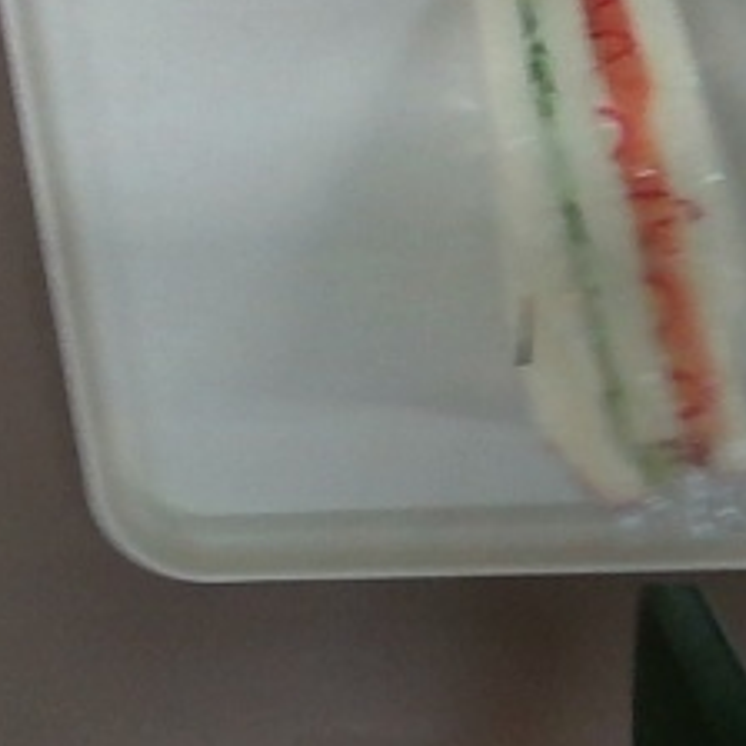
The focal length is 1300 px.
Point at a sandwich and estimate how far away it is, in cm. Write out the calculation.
Position in the image: (621, 204)
Edges: (502, 232), (734, 204)
Apparent size = sqrt((734 - 502)^2 + (232 - 204)^2) = 234 px
True size: about 5.9 cm
Depth = focal length * true size / apparent size = 1300 * 5.9 / 234 = 32.8 cm
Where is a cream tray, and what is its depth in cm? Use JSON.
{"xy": [34, 31], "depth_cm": 36.4}
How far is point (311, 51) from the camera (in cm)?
36.2
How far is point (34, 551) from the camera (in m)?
0.43
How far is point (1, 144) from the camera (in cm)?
38.0
